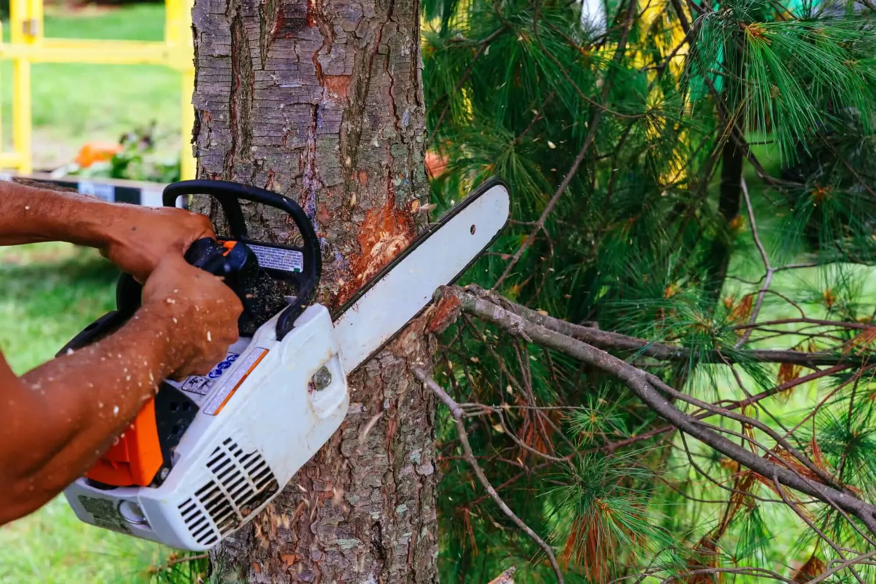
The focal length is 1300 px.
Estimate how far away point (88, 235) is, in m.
1.426
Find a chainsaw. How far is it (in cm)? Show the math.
Location: (262, 372)
Edge pixels: (101, 526), (497, 179)
Span in the image = √((497 - 101)² + (526 - 179)²) = 527 px
Physical span ≈ 56.0 cm
Depth = focal length · physical span / span in the image = 1300 · 56.0 / 527 = 138.1 cm
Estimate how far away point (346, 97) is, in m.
1.468
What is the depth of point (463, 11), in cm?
201.7
